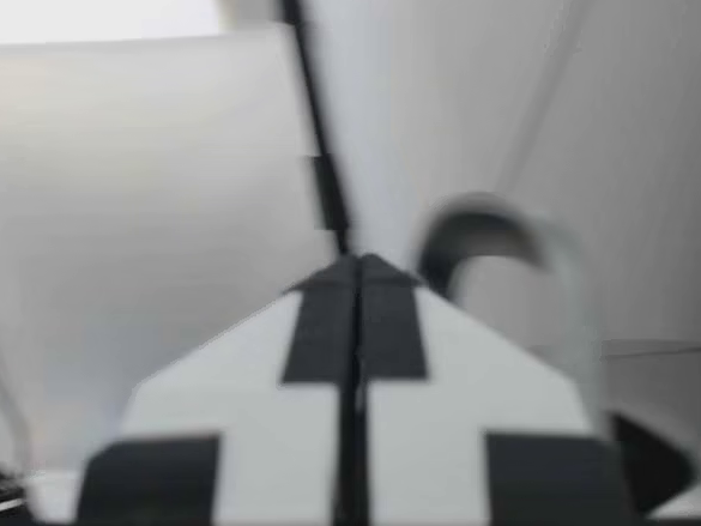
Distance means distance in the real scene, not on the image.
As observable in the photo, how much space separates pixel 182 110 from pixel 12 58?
214mm

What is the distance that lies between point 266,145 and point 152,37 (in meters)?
0.176

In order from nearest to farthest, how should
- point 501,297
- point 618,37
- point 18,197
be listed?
1. point 618,37
2. point 501,297
3. point 18,197

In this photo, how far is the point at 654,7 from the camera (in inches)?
16.95

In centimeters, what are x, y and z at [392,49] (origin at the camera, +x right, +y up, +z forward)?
(3.7, 18.9, 67.8)

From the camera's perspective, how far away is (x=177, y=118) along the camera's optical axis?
34.12 inches

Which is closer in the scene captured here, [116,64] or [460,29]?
[460,29]

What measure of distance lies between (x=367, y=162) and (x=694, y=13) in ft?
1.308

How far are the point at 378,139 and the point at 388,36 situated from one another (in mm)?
101

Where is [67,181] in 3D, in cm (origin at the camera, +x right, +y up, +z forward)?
(-33.5, 9.7, 90.5)

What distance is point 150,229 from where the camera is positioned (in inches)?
35.33

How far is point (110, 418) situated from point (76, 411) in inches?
1.89

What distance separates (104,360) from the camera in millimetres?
945

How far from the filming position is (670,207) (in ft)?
1.484

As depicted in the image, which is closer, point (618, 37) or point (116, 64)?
point (618, 37)

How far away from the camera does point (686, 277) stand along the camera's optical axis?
1.487ft

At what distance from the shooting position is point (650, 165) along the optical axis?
0.458 meters

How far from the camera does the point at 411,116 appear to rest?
0.679 meters

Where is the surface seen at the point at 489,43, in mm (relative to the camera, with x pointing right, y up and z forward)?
(102, 161, 565)

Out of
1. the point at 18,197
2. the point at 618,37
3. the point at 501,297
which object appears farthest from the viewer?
the point at 18,197

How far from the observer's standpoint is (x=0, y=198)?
92.7 cm

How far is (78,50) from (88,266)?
0.251 m

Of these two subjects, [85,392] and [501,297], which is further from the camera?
[85,392]
